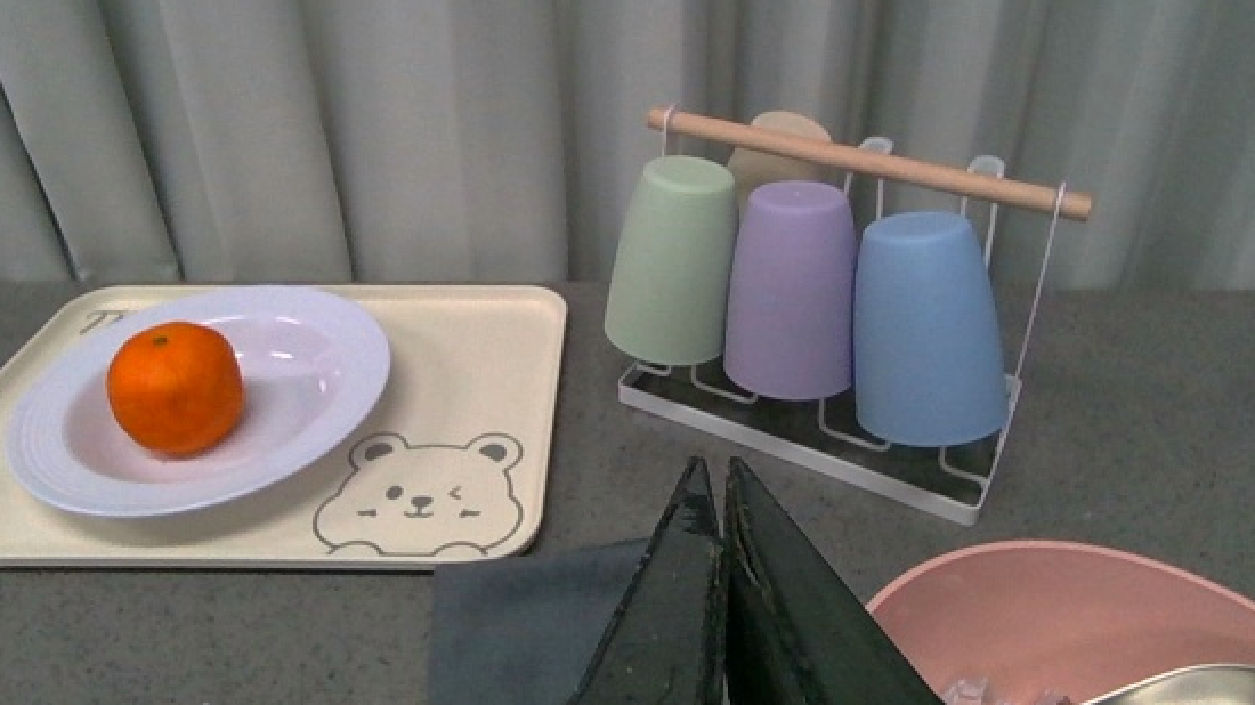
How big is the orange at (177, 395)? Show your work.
Actual size ≈ 8.0 cm
Endpoints: (154, 326), (196, 452)
Apparent size = sqrt((196 - 154)^2 + (452 - 326)^2) = 133 px
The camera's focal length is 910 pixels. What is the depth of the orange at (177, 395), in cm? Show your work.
Depth = focal length * actual size / apparent size = 910 * 8.0 / 133 = 54.7 cm
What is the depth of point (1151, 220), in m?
0.719
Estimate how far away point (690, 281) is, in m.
0.517
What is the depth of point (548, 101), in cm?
68.0
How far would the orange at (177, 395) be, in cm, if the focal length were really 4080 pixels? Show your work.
Depth = focal length * actual size / apparent size = 4080 * 8.0 / 133 = 245.4 cm
